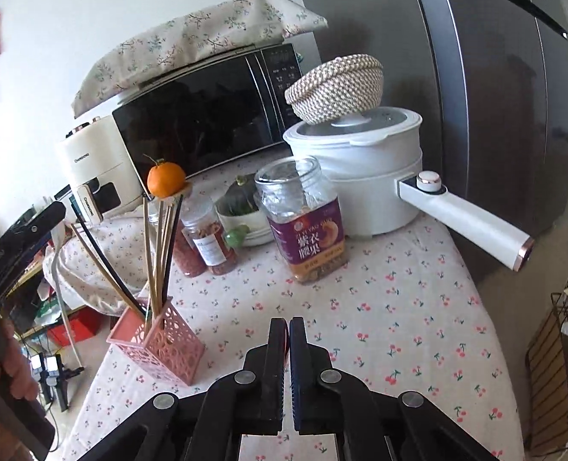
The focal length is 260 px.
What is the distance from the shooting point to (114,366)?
12.76 inches

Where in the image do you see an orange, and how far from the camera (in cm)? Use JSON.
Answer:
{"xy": [165, 179], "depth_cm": 47.6}

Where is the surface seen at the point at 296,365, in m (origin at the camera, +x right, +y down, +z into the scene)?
(0.004, 0.047, 0.083)

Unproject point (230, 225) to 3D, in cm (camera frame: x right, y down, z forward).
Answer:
(-9.4, -1.0, 45.5)

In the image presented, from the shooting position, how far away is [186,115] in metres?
0.528

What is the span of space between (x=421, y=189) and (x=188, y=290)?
0.406 m

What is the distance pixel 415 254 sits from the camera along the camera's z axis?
362 millimetres

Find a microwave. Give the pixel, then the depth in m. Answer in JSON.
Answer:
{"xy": [210, 116], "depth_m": 0.544}

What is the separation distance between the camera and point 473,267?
548mm

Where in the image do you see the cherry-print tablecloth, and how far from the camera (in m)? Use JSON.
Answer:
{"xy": [392, 321], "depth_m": 0.284}

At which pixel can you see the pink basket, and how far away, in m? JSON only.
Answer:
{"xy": [163, 344], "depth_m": 0.256}

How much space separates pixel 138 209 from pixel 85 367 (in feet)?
2.280

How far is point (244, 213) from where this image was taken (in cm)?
46.7

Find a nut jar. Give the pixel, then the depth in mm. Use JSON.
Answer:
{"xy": [303, 223], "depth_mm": 327}

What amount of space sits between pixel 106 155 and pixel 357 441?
0.765 metres

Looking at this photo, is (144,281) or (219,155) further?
(144,281)

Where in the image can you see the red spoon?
(287, 344)

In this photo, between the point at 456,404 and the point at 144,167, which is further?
the point at 144,167

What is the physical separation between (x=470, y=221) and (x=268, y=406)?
0.288 m

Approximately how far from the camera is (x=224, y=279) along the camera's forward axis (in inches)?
17.26

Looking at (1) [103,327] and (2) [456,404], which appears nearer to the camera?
(2) [456,404]

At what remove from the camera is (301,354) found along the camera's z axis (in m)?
0.089

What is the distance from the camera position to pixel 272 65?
512 mm
